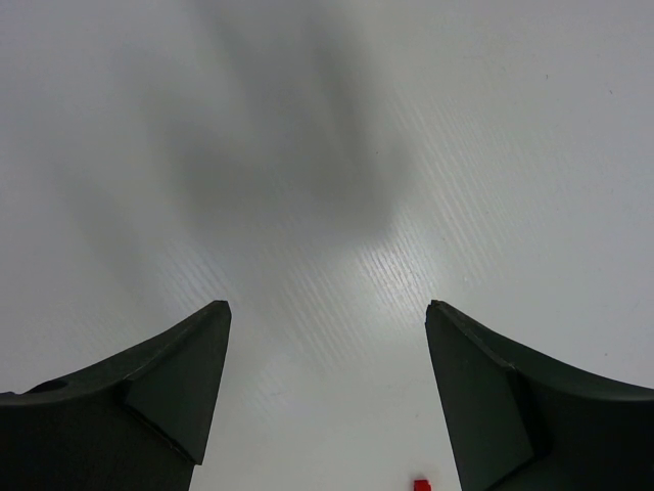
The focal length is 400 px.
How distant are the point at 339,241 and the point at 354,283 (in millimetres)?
28

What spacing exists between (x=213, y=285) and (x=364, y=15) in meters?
0.17

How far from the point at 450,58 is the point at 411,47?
2.2 cm

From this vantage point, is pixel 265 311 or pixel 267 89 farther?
pixel 265 311

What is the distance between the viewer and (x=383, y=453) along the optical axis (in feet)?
0.93

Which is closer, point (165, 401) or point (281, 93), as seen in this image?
point (165, 401)

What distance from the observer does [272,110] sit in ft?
0.71

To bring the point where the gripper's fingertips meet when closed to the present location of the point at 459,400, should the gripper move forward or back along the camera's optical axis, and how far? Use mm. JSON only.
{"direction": "back", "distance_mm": 35}

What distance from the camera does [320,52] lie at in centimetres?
20.8

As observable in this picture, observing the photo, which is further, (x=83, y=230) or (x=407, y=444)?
(x=407, y=444)

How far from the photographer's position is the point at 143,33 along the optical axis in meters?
0.20

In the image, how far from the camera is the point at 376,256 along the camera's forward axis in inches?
9.48

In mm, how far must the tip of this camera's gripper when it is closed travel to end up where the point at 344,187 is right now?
99

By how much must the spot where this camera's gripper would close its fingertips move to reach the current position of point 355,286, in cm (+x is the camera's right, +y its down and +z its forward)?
(1.5, 0.1, 9.7)

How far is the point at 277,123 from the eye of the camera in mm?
217

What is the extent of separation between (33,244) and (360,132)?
20.0 centimetres

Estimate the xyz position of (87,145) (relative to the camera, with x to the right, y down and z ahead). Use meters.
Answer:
(-0.135, -0.057, 0.217)

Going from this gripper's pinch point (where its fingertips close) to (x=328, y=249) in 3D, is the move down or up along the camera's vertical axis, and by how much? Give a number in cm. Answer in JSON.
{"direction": "up", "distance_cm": 2.2}

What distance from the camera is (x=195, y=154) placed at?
22.1cm

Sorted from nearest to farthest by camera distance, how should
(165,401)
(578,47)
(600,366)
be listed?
1. (165,401)
2. (578,47)
3. (600,366)

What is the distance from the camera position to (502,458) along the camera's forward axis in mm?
85

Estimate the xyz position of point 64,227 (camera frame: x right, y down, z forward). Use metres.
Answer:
(-0.155, -0.013, 0.229)

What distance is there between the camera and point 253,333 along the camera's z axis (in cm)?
25.3

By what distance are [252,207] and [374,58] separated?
104 mm

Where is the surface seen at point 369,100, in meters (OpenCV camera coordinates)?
(0.019, -0.081, 0.216)

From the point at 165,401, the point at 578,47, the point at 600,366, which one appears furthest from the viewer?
the point at 600,366

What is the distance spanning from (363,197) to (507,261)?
9.7 cm
